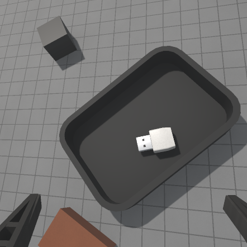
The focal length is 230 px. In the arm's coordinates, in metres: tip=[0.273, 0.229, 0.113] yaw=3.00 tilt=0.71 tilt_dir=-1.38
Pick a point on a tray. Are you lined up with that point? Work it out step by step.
Tray: at (139, 111)
Going straight down, the gripper lands at: (143, 199)
Error right in the image ≈ 0.001 m
Error up in the image ≈ 0.077 m
Image right, in the arm's axes = (cos(yaw), sin(yaw)) = (cos(3.00), sin(3.00)) = (-0.990, 0.141)
Image up, in the arm's axes = (-sin(yaw), cos(yaw)) = (-0.141, -0.990)
Move = error right × image right + error up × image up = 0.001 × (-0.990, 0.141) + 0.077 × (-0.141, -0.990) = (-0.012, -0.076) m
New position = tip + move = (0.273, 0.229) + (-0.012, -0.076) = (0.261, 0.153) m
Length of the move = √((-0.012)² + (-0.076)²) = 0.077 m
Lined up (within 0.02 m)? 0.077 ≥ 0.02, so no
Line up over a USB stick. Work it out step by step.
USB stick: at (157, 141)
Going straight down, the gripper lands at: (143, 199)
Error right in the image ≈ 0.015 m
Error up in the image ≈ 0.046 m
Image right, in the arm's axes = (cos(yaw), sin(yaw)) = (cos(3.00), sin(3.00)) = (-0.990, 0.141)
Image up, in the arm's axes = (-sin(yaw), cos(yaw)) = (-0.141, -0.990)
Move = error right × image right + error up × image up = 0.015 × (-0.990, 0.141) + 0.046 × (-0.141, -0.990) = (-0.021, -0.043) m
New position = tip + move = (0.273, 0.229) + (-0.021, -0.043) = (0.252, 0.186) m
Length of the move = √((-0.021)² + (-0.043)²) = 0.048 m
Lined up before the move (within 0.02 m)? 0.048 ≥ 0.02, so no
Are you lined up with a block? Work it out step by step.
Block: at (75, 241)
Going straight down, the gripper lands at: (143, 199)
Error right in the image ≈ -0.051 m
Error up in the image ≈ -0.031 m
Image right, in the arm's axes = (cos(yaw), sin(yaw)) = (cos(3.00), sin(3.00)) = (-0.990, 0.141)
Image up, in the arm's axes = (-sin(yaw), cos(yaw)) = (-0.141, -0.990)
Move = error right × image right + error up × image up = -0.051 × (-0.990, 0.141) + (-0.031) × (-0.141, -0.990) = (0.055, 0.023) m
New position = tip + move = (0.273, 0.229) + (0.055, 0.023) = (0.328, 0.252) m
Length of the move = √(0.055² + 0.023²) = 0.060 m
Lined up (within 0.02 m)? 0.060 ≥ 0.02, so no
